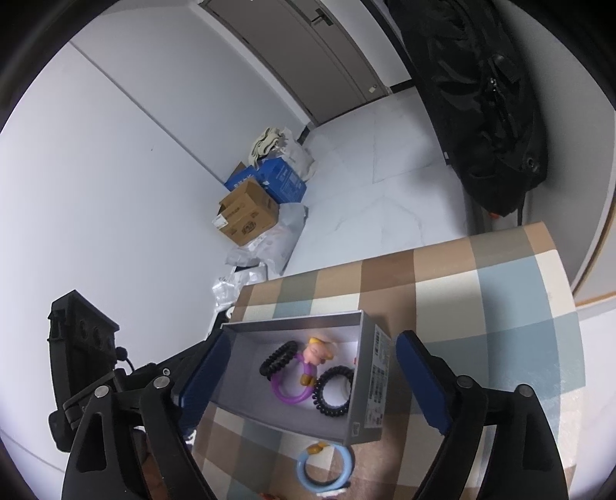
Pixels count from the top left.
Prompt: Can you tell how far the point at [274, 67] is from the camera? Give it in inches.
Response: 64.5

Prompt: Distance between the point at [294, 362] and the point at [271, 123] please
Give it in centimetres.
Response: 198.8

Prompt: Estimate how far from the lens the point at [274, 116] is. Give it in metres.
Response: 1.757

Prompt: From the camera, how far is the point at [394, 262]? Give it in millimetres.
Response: 245

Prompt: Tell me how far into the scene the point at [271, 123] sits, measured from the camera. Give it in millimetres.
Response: 1704

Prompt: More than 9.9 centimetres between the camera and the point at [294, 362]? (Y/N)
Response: Y.

